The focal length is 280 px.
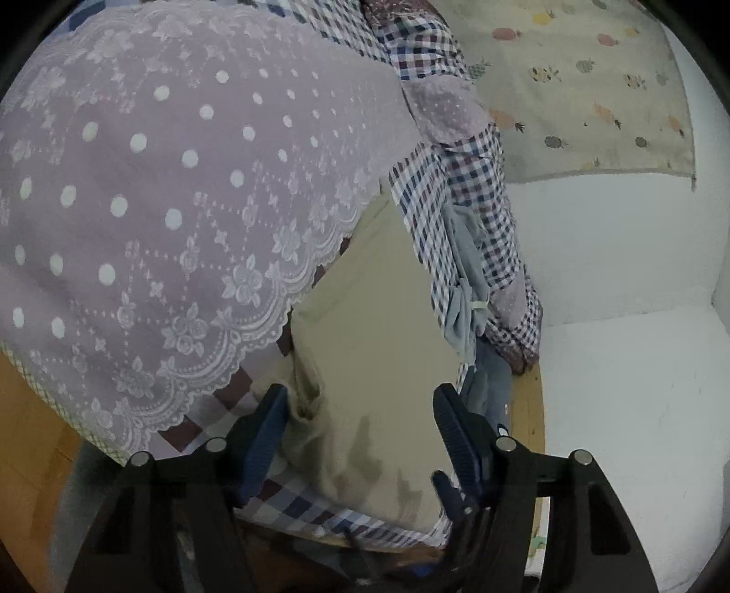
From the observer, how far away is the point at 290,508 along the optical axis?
8.23 inches

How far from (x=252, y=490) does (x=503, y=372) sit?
1496mm

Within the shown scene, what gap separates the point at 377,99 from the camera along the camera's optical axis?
0.39 m

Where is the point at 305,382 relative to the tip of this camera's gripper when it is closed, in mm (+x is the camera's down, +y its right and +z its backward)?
(11, -37, -53)

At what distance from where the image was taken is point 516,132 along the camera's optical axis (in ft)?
3.18

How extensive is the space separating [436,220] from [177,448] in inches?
27.35

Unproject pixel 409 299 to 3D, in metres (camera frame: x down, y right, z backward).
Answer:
(-0.021, 0.059, -0.335)

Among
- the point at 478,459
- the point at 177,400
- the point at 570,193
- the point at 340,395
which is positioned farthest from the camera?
the point at 570,193

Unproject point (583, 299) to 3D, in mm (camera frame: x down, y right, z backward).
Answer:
(-114, 1500, -1439)

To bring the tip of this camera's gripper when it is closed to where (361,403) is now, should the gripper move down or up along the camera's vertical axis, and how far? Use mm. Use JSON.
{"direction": "down", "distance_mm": 41}

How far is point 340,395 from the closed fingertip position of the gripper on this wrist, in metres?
0.09

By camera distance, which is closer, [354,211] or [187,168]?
[187,168]

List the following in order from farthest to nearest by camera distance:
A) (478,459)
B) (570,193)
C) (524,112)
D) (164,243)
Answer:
(570,193) → (524,112) → (164,243) → (478,459)

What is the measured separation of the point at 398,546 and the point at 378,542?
12.1 centimetres

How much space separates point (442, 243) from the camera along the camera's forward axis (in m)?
0.69

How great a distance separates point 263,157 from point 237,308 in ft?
0.31

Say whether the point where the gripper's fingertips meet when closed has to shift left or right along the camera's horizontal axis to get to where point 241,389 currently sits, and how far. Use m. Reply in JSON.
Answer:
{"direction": "left", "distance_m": 0.071}

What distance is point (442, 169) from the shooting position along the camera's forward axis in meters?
0.78

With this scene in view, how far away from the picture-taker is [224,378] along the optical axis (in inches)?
5.64

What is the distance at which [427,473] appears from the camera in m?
0.36

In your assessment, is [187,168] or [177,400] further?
[177,400]

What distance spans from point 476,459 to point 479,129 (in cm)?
94.5

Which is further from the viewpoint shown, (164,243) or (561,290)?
(561,290)

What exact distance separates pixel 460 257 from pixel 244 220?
775 mm

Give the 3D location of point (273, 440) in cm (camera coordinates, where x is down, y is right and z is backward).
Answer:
(5.0, -3.5, -10.1)

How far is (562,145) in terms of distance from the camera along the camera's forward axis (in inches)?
35.70

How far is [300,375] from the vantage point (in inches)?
7.17
